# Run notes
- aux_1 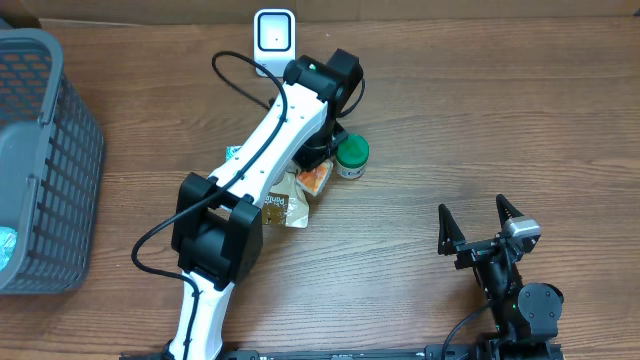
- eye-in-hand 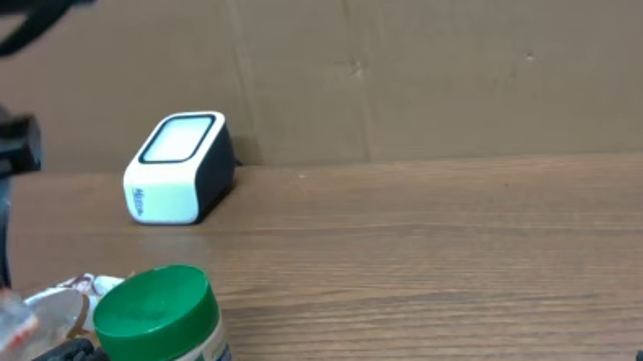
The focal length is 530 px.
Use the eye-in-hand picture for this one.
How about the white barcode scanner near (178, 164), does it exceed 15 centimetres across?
Nope.

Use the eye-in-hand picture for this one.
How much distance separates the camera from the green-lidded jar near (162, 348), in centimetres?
28.5 centimetres.

